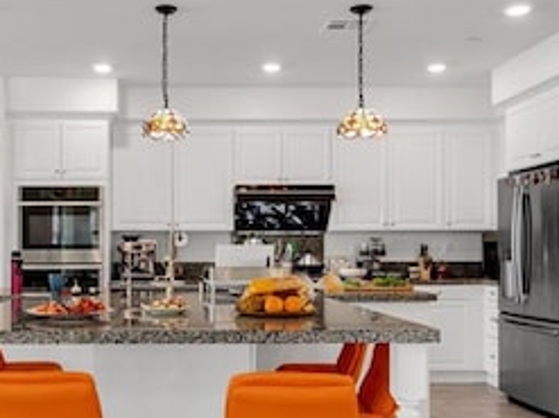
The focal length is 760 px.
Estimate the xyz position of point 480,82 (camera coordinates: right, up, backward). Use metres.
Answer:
(1.85, 1.17, -7.56)

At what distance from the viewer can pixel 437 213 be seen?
25.0ft

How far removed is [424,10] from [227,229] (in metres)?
2.97

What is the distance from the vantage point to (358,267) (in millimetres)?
7572

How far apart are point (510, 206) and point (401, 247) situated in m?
1.62

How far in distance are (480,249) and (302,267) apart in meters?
1.90

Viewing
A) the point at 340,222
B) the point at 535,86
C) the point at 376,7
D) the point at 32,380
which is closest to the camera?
the point at 32,380

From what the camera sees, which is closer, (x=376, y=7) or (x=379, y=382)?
(x=379, y=382)

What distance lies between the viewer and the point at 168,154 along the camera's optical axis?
7281 millimetres

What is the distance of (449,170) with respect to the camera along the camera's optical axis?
7666 mm

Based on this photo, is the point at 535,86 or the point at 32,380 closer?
the point at 32,380

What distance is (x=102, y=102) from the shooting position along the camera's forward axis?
22.4 ft

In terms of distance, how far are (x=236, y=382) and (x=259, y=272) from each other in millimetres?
3387

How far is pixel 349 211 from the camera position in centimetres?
752

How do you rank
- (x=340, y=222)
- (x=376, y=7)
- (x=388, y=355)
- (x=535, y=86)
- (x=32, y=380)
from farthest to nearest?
(x=340, y=222) → (x=535, y=86) → (x=376, y=7) → (x=388, y=355) → (x=32, y=380)

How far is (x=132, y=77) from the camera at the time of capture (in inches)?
271

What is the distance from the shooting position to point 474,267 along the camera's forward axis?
7.90 metres

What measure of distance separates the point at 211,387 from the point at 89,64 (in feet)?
13.1

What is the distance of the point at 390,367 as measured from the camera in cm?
280

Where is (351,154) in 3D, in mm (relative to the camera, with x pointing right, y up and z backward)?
(667, 513, -7556)

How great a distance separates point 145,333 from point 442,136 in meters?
5.64

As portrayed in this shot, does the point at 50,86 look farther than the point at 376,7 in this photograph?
Yes

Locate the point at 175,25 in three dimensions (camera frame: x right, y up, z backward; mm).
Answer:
(-739, 1269, -5316)
